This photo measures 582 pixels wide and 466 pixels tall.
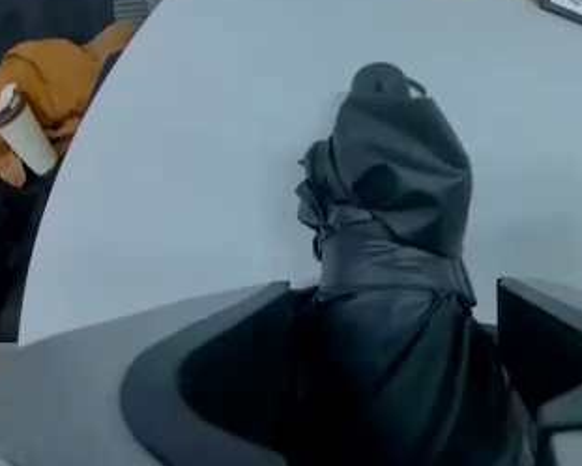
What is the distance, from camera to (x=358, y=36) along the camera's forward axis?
22.5 cm

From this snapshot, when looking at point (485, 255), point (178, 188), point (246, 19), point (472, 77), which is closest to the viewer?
point (485, 255)

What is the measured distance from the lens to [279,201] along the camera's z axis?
16.7 centimetres

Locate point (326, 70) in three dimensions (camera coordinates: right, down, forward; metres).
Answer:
(0.022, -0.132, 0.208)

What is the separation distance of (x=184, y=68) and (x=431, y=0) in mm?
321

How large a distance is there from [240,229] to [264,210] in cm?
1.7

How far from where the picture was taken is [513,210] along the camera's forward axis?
152 millimetres

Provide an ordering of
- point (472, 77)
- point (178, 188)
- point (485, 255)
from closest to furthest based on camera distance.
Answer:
point (485, 255), point (178, 188), point (472, 77)

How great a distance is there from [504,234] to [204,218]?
18.1 centimetres

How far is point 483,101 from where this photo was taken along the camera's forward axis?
0.614 feet

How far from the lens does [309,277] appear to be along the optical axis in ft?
0.495

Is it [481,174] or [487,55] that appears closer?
[481,174]

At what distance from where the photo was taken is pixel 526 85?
192mm

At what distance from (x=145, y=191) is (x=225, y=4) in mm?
227

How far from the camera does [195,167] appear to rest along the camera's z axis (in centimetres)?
18.0

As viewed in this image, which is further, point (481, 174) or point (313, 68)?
point (313, 68)

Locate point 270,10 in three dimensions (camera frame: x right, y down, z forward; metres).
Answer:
(-0.039, -0.225, 0.247)

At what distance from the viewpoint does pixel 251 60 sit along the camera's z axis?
0.706ft

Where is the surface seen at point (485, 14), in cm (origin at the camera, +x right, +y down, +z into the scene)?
(25.5, -30.3, 24.7)

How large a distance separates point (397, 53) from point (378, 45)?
0.067 feet

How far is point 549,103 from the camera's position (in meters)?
0.182

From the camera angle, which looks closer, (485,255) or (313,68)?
(485,255)

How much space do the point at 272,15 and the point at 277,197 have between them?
20.9 centimetres
